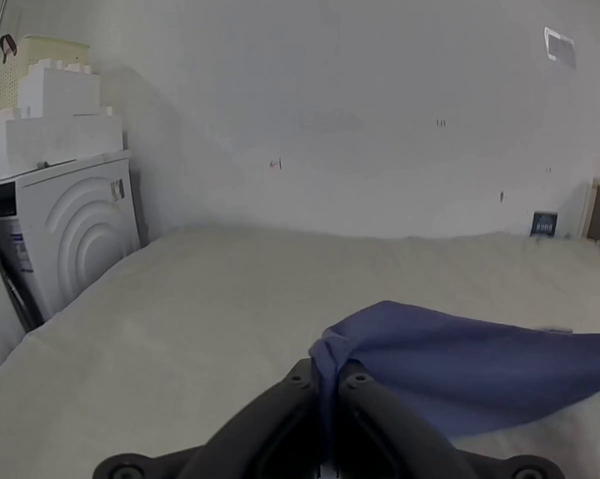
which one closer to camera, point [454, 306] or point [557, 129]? Point [454, 306].
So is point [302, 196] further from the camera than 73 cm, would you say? Yes.
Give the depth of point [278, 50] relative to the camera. About 90.9 cm.
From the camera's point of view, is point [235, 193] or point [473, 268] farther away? Point [235, 193].
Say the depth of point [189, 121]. About 102.3 cm.
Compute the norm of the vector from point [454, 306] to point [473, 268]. About 25.4 cm.
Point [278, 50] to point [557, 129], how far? About 128.9 cm.
